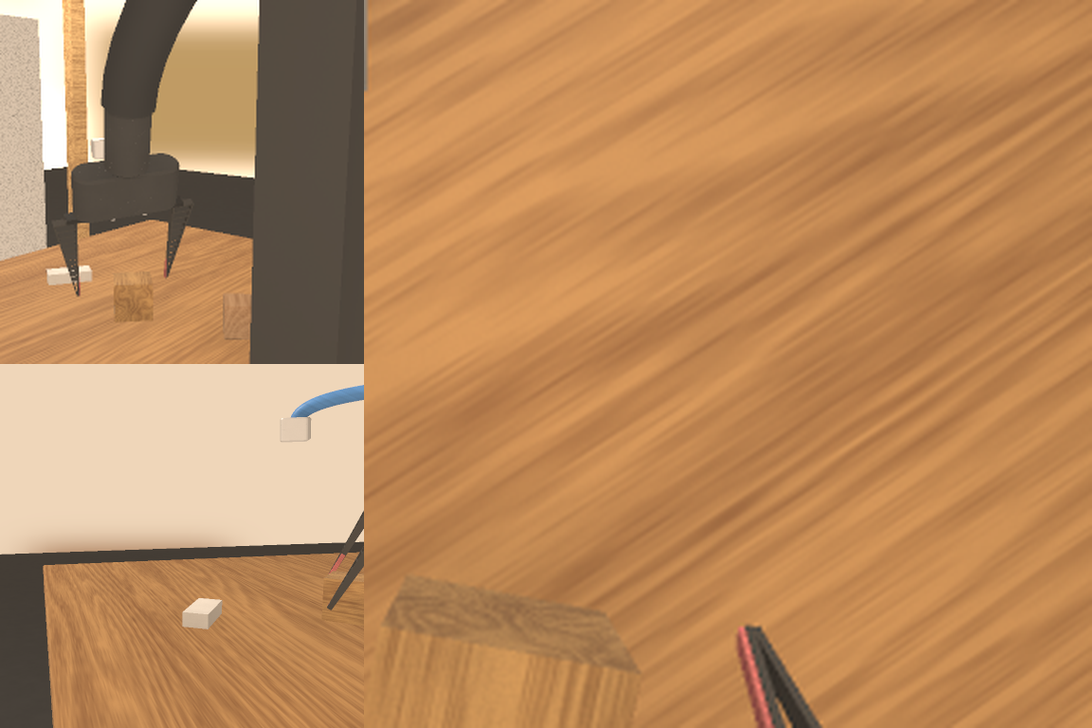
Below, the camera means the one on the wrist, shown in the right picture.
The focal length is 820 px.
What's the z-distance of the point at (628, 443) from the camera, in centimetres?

I'd say 17.9 cm.

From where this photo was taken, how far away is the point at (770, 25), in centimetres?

19.4 cm or so.

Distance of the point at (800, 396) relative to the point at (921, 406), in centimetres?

The distance is about 2.9 cm.

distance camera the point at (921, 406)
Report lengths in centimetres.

19.9 cm or so.

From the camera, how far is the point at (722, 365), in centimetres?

Looks like 18.6 cm.

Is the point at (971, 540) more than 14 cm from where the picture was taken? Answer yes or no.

yes

